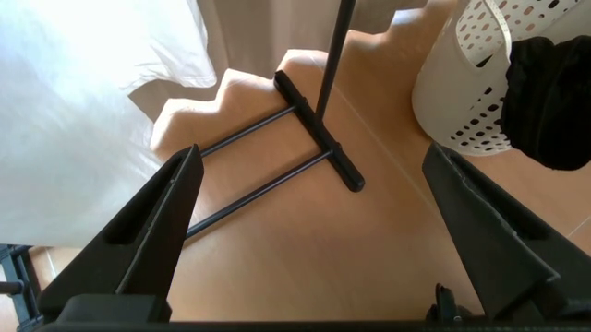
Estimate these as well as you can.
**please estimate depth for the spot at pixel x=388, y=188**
I'd say 79.0 cm.

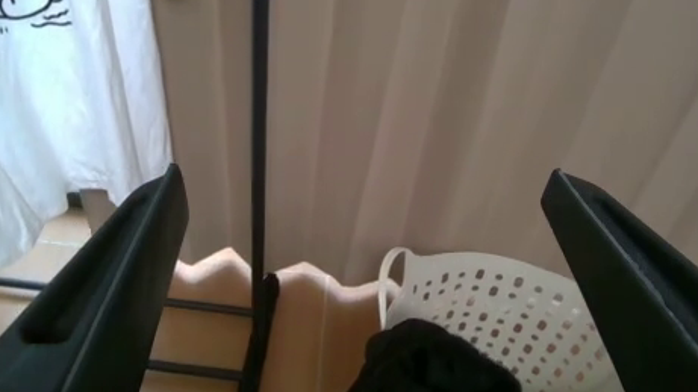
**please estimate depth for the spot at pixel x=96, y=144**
I'd say 82.5 cm.

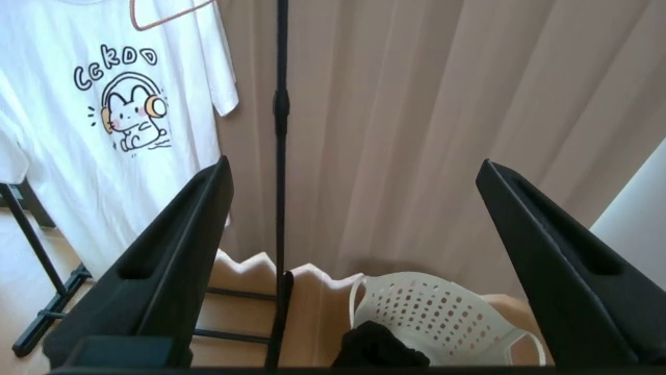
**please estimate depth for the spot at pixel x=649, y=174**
I'd say 92.6 cm.

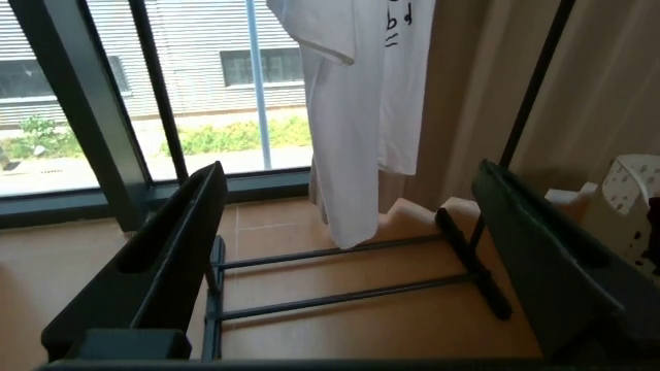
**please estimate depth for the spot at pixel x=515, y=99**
I'd say 95.0 cm.

